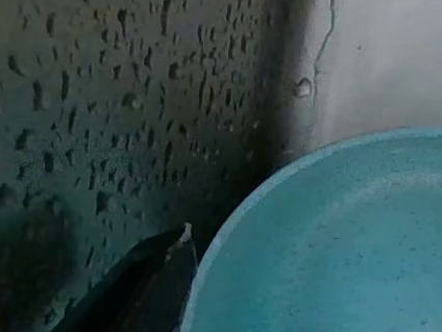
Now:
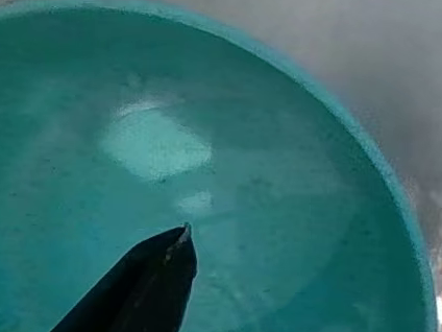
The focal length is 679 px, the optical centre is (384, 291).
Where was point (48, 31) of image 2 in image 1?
[388, 143]
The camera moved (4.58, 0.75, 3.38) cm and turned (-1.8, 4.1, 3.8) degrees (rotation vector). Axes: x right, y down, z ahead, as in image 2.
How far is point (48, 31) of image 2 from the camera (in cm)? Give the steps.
In image 1: (388, 143)
Lens distortion: small
Corrected for the turn = (388, 143) rotated by (1.8, -4.1, -3.8) degrees = (329, 122)
Disparity in x = 329 − 48 = 281 px
Pixels from centre = 329 − 384 = -55 px
Depth = (focal length × move right − pixels from centre × move ahead) / disparity = (679 × 4.58 − (-55) × 3.38) / 281 = (3109.82 − (-185.9)) / 281 = 3295.72 / 281 = 11.7 cm
